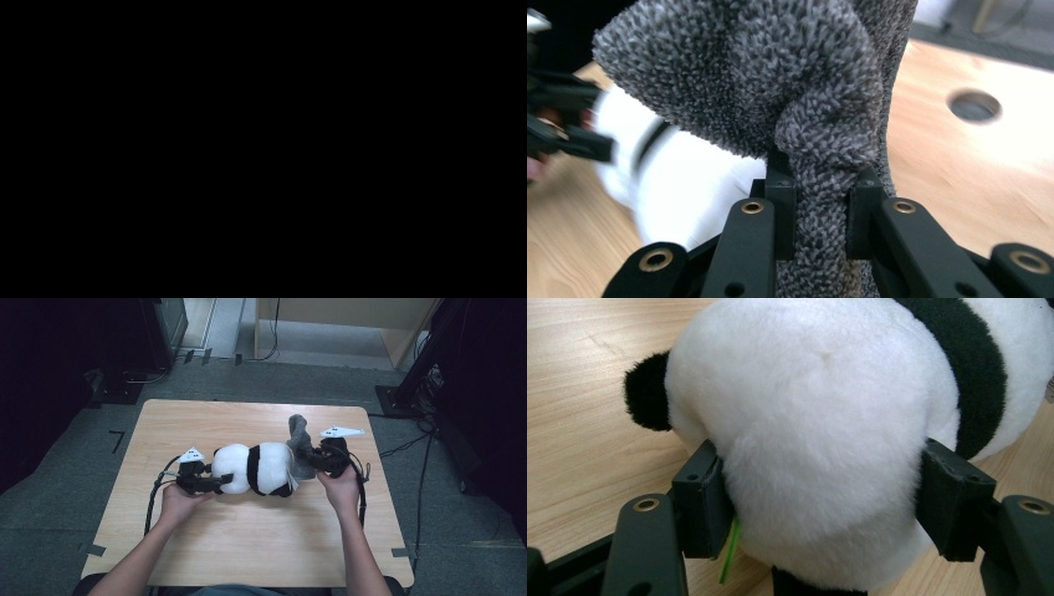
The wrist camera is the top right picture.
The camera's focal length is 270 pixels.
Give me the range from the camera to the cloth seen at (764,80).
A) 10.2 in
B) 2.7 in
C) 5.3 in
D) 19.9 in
B

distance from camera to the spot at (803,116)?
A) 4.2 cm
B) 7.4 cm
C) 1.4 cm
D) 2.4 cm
B

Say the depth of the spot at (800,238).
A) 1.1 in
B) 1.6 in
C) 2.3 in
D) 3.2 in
D

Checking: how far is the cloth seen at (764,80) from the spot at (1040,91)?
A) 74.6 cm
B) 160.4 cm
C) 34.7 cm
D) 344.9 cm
C

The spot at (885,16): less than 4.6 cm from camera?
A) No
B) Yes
A

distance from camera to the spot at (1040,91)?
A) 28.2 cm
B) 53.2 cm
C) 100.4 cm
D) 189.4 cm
A

